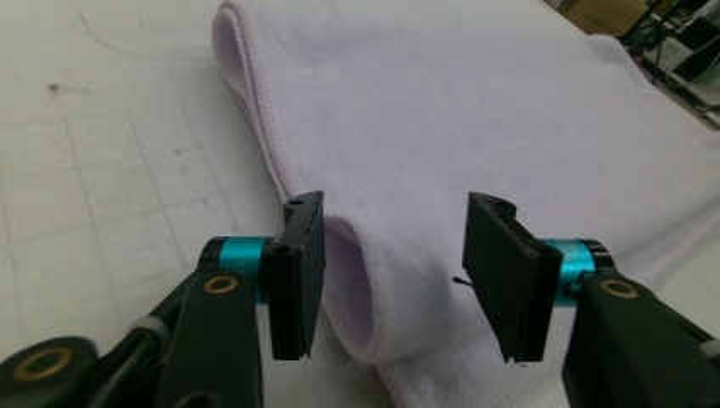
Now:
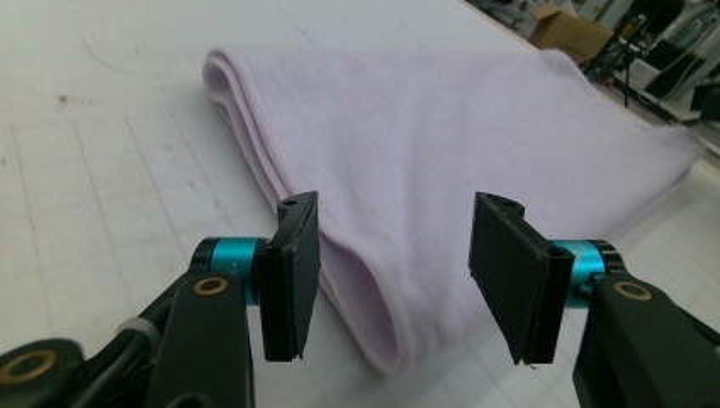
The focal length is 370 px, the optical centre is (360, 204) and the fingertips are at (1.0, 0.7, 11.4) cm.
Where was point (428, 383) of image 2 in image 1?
out of view
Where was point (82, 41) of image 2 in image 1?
[77, 14]
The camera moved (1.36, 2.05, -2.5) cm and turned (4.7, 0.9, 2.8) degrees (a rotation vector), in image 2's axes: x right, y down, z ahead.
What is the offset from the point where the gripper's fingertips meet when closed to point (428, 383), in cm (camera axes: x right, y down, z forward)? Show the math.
Same point in image 1: out of view, so can't triangulate
Estimated depth ~ 12.9 cm
Right of the camera = (x - centre x) * depth / focal length = (428 - 360) * 12.9 / 370 = 2.4 cm
Down from the camera = (y - centre y) * depth / focal length = (383 - 204) * 12.9 / 370 = 6.2 cm
Offset = (right, down, depth) - fingertips = (2.4, 6.2, 12.9) - (1.0, 0.7, 11.4) = (1.4, 5.5, 1.5) cm
Between the fingers? no
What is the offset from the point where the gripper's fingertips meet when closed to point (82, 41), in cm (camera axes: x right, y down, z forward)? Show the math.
Same point in image 1: (77, 14)
Lens distortion: small
With the camera's turn undone = (77, 14) rotated by (-4.7, -0.9, -2.8) degrees = (70, 62)
Shift in y = 62 - 41 = 21 px
Pixels from centre = 62 - 204 = -142 px
Depth = (focal length * move down - pixels from centre * move ahead) / shift = (370 * 2.05 - (-142) * (-2.5)) / 21 = (758.5 - 355) / 21 = 403.5 / 21 = 19.2 cm
Right of the camera ~ -14.6 cm
Down from the camera ~ -8.5 cm
Offset = (right, down, depth) - fingertips = (-14.6, -8.5, 19.2) - (1.0, 0.7, 11.4) = (-15.6, -9.2, 7.8) cm
Between the fingers? no
